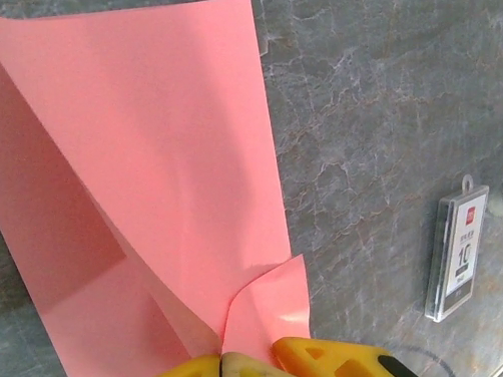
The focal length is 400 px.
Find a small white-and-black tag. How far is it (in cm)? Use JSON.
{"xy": [457, 248], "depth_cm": 26.6}
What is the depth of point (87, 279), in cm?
11.4
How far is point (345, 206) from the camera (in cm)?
19.0
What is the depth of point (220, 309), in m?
0.148
